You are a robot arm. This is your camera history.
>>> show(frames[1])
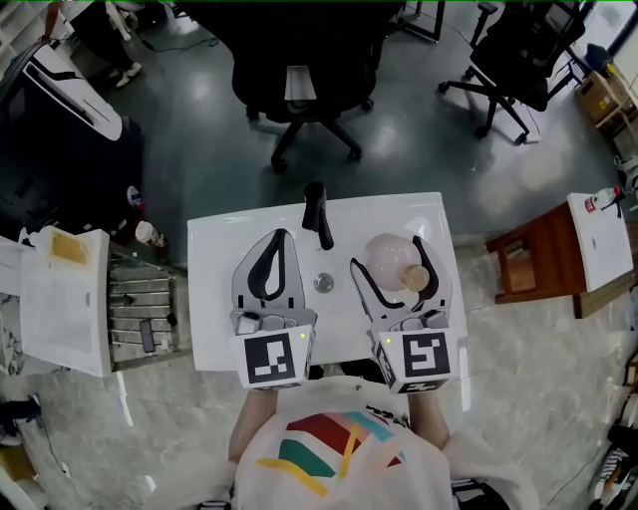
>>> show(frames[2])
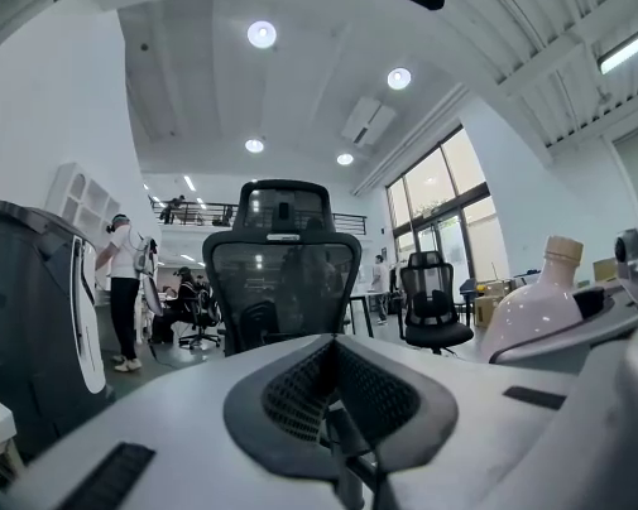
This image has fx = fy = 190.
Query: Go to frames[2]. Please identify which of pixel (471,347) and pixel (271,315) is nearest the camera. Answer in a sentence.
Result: Weighing pixel (471,347) against pixel (271,315) for camera distance, the nearer is pixel (271,315).
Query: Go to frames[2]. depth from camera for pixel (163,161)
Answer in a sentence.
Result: The range from the camera to pixel (163,161) is 5.00 m.
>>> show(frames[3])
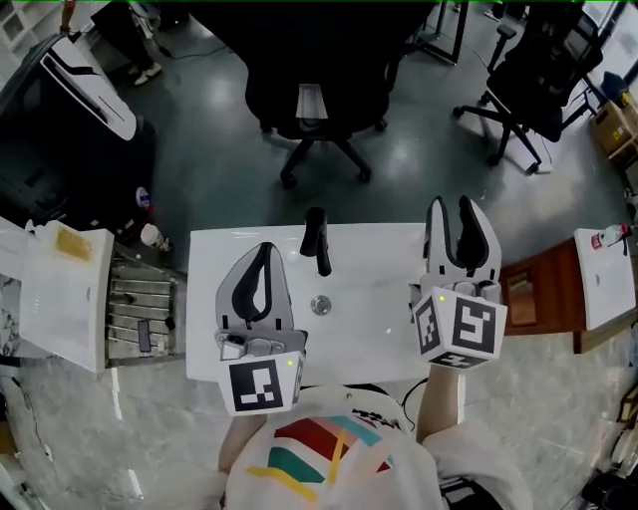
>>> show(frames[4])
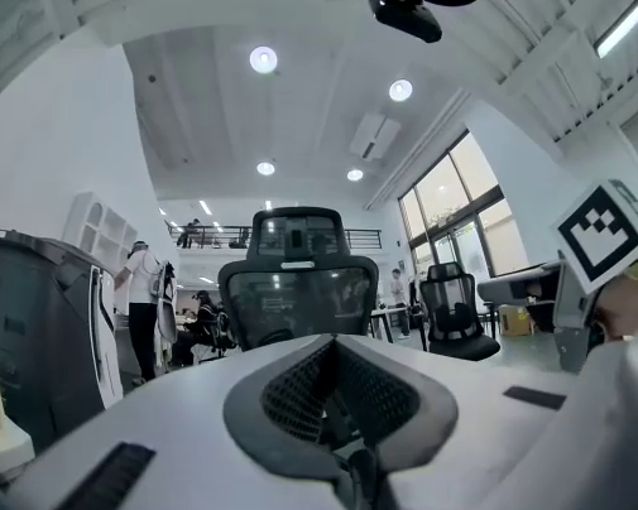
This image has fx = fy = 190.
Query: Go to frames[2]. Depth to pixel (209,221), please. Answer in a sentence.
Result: Pixel (209,221) is at a depth of 5.76 m.
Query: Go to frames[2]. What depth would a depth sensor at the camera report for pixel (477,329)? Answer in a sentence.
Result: The camera is separated from pixel (477,329) by 2.40 m.
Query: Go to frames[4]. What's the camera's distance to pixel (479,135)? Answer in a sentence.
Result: The camera's distance to pixel (479,135) comes out to 3.00 m.
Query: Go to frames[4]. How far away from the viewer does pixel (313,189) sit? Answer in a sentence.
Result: The depth at pixel (313,189) is 7.18 m.
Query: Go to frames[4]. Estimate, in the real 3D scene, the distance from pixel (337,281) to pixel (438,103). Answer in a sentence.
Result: From pixel (337,281) to pixel (438,103) it is 6.00 m.
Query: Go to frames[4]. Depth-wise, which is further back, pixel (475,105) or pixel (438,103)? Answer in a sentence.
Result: Of the two, pixel (475,105) and pixel (438,103), the farther is pixel (438,103).
